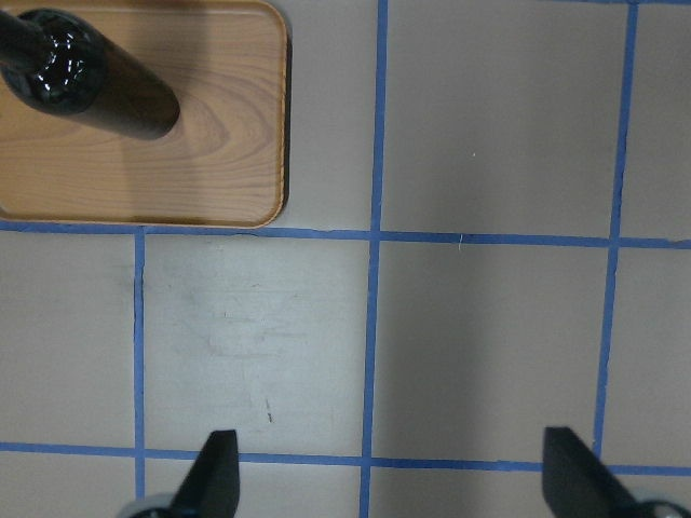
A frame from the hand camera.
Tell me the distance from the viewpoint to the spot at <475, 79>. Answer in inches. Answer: Maybe 19.4 inches.
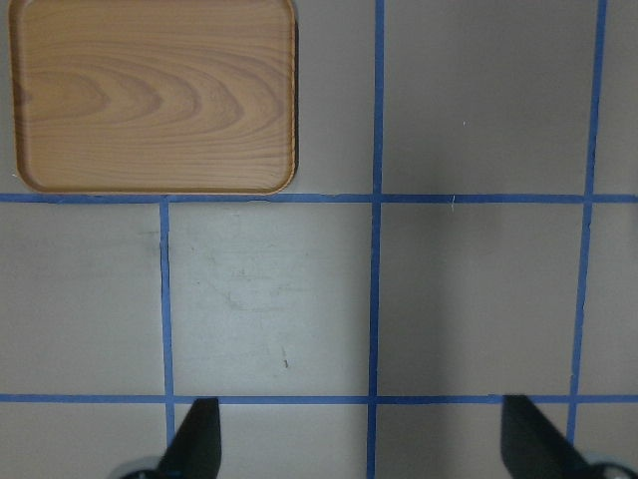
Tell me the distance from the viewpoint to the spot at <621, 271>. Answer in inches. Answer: Maybe 21.0 inches.
